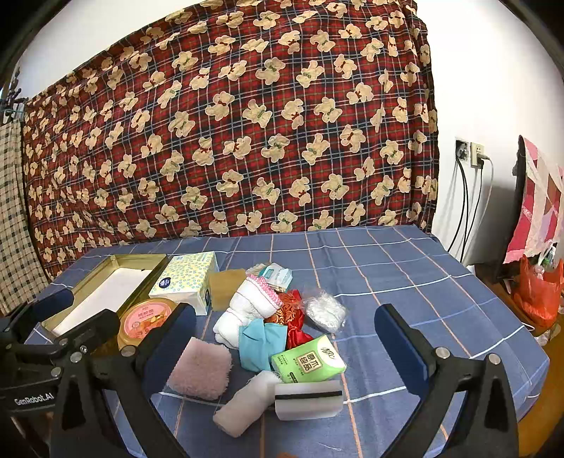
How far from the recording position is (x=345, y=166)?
1.748 feet

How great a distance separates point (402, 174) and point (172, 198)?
655 mm

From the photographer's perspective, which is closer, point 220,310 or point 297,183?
point 220,310

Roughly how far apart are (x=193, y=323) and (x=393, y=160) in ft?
2.016

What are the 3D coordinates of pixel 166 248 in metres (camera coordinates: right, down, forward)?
(-0.335, 0.018, 0.549)

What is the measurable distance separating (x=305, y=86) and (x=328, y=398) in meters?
0.599

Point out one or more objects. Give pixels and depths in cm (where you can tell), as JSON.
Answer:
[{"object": "crumpled teal cloth", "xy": [259, 339], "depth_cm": 23.5}, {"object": "clear crinkled plastic bag", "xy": [323, 312]}, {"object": "yellow dotted tissue box", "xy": [186, 280], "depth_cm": 31.1}, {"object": "tan flat sponge", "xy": [224, 285], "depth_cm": 31.8}, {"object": "white rolled cloth", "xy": [243, 405], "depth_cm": 15.8}, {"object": "red brocade pouch", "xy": [291, 317], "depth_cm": 26.9}]

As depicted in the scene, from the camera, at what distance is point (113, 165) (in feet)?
1.523

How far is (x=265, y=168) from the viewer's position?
53.1cm

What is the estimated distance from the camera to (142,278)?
0.397 metres

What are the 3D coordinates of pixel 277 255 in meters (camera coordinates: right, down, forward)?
(-0.015, 0.030, 0.487)

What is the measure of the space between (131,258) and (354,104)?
0.679 meters

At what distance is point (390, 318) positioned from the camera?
0.088 m

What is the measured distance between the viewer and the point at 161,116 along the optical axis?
0.426m

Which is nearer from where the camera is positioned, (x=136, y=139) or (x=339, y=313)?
(x=339, y=313)

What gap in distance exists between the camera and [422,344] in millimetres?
66

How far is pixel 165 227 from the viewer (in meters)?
0.576
